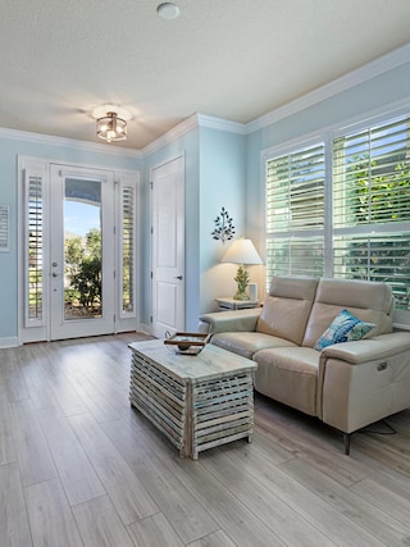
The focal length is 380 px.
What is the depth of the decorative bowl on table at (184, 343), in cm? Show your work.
Edge pixels: (163, 340), (207, 343)
Real size ≈ 31.0 cm
Size in the image = sqrt((207 - 163)^2 + (343 - 340)^2) = 44 px
Distance = focal length * real size / size in the image = 380 * 31.0 / 44 = 267.7 cm
